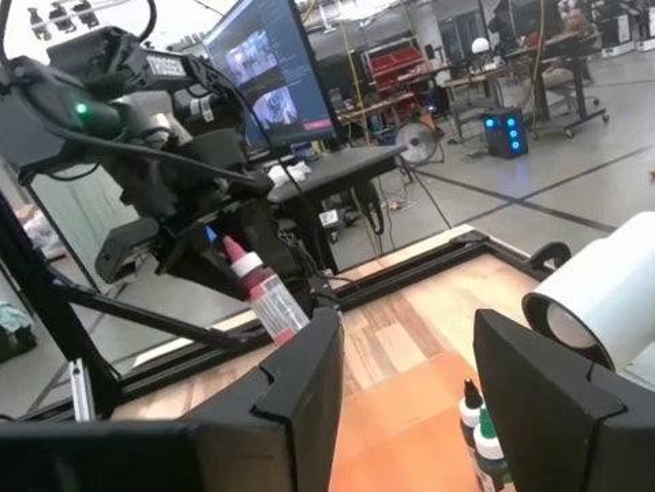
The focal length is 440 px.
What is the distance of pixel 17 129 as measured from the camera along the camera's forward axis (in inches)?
12.81

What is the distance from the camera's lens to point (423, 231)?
3.586 metres

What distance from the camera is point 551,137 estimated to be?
15.846ft

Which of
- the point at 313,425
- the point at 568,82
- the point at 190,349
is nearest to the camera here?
the point at 313,425

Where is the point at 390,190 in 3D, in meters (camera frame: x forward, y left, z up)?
(4.978, -0.728, 0.624)

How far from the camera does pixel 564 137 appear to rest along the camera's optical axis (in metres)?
4.688

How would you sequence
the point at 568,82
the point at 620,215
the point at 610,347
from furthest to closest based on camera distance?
the point at 568,82 → the point at 620,215 → the point at 610,347

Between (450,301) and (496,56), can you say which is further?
(496,56)

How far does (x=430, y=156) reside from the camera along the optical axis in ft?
17.441

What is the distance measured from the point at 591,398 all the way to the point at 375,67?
5.106m

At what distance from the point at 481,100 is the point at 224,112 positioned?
500.1 cm

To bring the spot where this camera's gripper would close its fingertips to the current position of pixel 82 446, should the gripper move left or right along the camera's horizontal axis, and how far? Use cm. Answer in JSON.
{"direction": "left", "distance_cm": 4.0}

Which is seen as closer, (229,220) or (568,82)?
(229,220)

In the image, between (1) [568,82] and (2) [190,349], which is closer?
(2) [190,349]

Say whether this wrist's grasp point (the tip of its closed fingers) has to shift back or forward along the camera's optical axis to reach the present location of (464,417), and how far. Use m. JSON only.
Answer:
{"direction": "forward", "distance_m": 0.241}

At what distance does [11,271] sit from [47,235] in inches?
151.05

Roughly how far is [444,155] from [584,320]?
17.393ft

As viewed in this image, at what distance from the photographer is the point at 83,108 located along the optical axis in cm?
33.4

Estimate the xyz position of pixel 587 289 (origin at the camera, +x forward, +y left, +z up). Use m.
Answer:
(0.376, -0.233, -0.039)

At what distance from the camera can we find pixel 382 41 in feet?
15.446

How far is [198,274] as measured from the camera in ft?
1.276

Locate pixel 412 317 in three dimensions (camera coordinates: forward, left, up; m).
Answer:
(0.717, -0.141, -0.117)

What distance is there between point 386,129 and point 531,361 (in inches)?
200.90

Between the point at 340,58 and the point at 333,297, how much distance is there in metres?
4.294

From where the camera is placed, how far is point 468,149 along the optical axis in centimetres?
528.8

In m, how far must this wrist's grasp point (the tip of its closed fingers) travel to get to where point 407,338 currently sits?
0.582

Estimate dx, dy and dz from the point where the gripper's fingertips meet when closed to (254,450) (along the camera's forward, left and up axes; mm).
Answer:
(-60, 28, -2)
